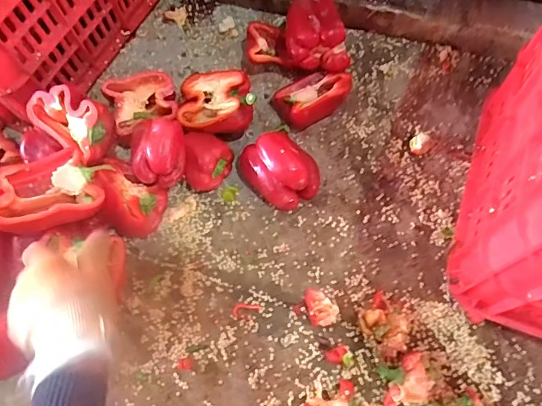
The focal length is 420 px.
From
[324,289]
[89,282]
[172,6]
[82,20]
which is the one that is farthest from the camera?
[172,6]

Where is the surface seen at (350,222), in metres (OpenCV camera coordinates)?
(0.104, 0.025, 0.544)

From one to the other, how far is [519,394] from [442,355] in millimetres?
92

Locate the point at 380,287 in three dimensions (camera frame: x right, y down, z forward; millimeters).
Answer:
(137, 105, 519)

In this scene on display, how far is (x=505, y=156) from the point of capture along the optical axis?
0.447m

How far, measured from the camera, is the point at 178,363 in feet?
1.595

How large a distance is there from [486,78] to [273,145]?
1.140 feet

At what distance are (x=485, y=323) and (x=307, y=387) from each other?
225 mm

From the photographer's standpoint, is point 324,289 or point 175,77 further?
point 175,77

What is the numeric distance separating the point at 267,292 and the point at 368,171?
0.697ft

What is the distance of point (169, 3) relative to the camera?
2.207 ft

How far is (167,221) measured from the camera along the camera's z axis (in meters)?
0.545

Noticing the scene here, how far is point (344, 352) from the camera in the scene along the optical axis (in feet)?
1.560

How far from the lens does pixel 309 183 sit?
53.1 cm

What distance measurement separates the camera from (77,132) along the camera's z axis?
494mm

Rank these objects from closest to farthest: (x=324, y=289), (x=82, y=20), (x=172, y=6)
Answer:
(x=324, y=289) < (x=82, y=20) < (x=172, y=6)

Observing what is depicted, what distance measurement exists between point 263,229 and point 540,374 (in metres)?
0.367

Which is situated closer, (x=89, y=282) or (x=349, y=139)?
(x=89, y=282)

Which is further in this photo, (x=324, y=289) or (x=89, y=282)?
(x=324, y=289)

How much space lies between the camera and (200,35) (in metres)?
0.652

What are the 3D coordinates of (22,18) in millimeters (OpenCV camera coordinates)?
(-289, -215, 484)

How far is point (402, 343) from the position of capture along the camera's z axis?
0.470 m

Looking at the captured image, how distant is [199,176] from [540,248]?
1.202 ft
